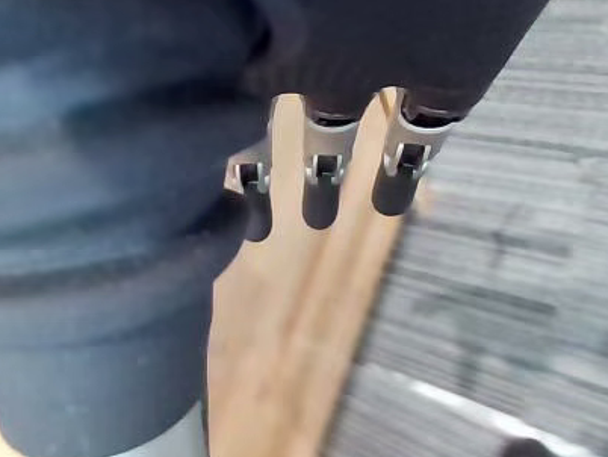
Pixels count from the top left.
A string stretched from point (257, 64) to point (502, 282) would measure 583 millimeters.
The distance from point (428, 410) to point (133, 65) is 597 millimeters.
The estimated depth of point (257, 64) from the camera is 64 millimeters.
